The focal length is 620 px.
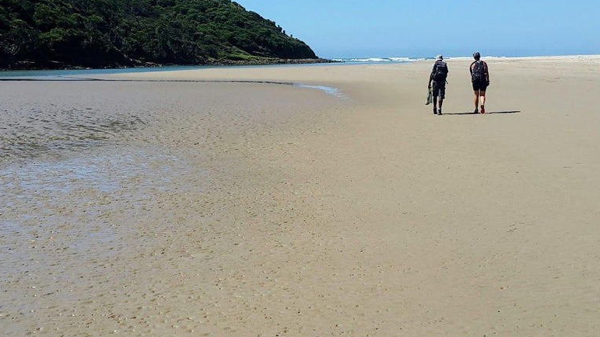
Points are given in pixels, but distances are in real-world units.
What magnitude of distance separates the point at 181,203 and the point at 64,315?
3.20 m

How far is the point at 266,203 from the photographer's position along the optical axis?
24.0 feet

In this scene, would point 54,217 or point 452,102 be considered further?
point 452,102

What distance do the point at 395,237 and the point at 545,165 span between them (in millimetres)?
4270

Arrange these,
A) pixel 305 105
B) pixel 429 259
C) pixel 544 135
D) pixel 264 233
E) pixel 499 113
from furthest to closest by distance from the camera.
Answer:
pixel 305 105
pixel 499 113
pixel 544 135
pixel 264 233
pixel 429 259

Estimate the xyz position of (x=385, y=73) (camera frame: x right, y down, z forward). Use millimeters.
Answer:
(6758, -7520, 48628)

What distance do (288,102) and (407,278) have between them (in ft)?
59.5

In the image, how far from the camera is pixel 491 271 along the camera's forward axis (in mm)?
4838

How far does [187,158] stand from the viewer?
34.6ft

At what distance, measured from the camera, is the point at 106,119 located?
666 inches

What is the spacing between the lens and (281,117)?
17011 millimetres

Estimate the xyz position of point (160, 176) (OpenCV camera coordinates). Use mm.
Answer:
(-1983, 111, 8957)

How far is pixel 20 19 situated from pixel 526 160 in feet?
271

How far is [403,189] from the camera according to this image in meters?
7.92

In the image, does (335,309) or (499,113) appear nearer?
(335,309)

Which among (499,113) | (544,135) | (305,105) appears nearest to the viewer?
(544,135)

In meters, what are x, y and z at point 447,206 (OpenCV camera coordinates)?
(1.66, 0.42, 6.95)

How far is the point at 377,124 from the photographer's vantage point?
49.5 feet

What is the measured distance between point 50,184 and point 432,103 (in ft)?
49.1

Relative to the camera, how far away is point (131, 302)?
14.3ft

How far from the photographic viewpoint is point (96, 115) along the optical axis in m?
18.2

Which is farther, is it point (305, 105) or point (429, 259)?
point (305, 105)

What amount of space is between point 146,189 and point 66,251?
259cm
